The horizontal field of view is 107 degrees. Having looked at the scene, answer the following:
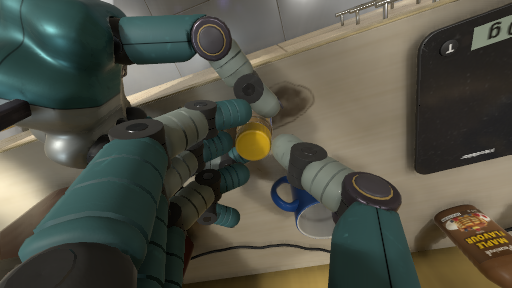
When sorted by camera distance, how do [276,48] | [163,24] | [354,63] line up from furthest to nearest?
1. [276,48]
2. [354,63]
3. [163,24]

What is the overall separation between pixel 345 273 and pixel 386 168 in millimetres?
314

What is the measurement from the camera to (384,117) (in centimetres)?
28.9

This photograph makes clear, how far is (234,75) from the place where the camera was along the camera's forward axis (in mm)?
184

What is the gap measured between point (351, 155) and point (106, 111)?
1.096 feet

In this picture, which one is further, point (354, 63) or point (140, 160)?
point (354, 63)

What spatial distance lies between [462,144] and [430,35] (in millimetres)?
179

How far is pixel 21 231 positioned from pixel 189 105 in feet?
1.13

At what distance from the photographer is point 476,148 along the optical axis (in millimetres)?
290

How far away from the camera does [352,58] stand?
0.25 metres

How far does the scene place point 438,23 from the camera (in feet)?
0.75

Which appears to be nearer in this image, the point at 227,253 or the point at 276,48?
the point at 227,253

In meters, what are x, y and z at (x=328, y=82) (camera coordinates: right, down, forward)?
(0.100, -0.085, 0.266)

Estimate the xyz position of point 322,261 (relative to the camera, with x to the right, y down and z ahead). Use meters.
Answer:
(0.166, 0.293, 0.479)

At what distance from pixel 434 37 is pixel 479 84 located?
0.312ft

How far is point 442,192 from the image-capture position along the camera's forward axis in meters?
0.36

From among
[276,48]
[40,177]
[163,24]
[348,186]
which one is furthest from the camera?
[276,48]

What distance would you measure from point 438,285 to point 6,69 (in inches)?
26.88

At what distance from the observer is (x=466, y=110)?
262 mm

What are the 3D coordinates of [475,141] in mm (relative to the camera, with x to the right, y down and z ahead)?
(325, -4, 285)

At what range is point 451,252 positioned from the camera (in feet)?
1.41

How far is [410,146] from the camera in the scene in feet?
1.02

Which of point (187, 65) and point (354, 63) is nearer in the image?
point (354, 63)
